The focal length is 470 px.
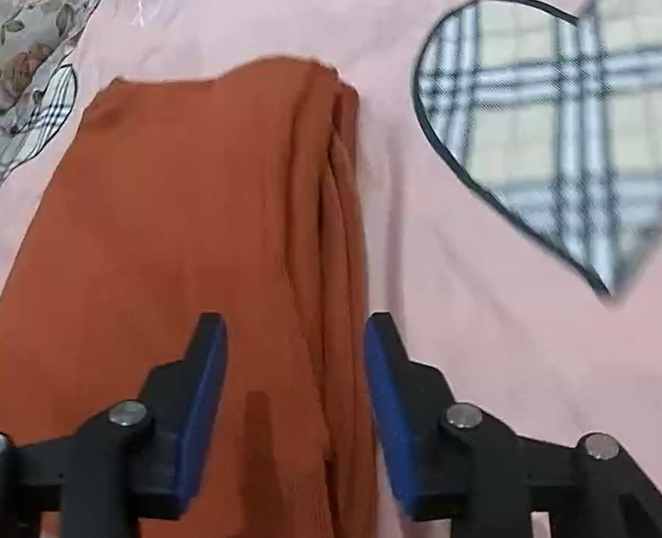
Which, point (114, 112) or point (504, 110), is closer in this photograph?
point (504, 110)

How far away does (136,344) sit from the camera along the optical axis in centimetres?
20.2

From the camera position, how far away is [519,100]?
226mm

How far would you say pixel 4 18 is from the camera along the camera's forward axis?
47.5 cm

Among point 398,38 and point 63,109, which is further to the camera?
point 63,109

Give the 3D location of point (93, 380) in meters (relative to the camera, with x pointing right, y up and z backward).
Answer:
(-0.111, -0.056, -0.201)

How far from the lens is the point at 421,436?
0.082 metres

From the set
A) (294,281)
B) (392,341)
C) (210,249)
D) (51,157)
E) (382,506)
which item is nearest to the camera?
(392,341)

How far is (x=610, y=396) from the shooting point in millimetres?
142

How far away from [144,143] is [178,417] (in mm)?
235

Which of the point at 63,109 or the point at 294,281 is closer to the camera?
the point at 294,281

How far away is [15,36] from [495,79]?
24.20 inches

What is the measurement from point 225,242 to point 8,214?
355 millimetres

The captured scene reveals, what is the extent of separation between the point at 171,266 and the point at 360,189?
0.105 meters

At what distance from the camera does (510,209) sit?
20.4 cm

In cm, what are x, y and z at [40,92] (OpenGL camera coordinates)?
(-38.4, 22.5, -50.8)

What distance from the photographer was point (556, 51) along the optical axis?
0.220 m

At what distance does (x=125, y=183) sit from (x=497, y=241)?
20.8cm

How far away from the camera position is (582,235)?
0.584 feet

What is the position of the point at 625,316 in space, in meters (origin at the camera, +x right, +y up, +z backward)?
(0.110, -0.021, -0.152)

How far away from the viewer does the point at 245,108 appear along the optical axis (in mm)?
246

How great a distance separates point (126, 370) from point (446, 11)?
0.906ft

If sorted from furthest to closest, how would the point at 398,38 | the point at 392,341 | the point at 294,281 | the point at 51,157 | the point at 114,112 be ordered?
the point at 51,157
the point at 114,112
the point at 398,38
the point at 294,281
the point at 392,341
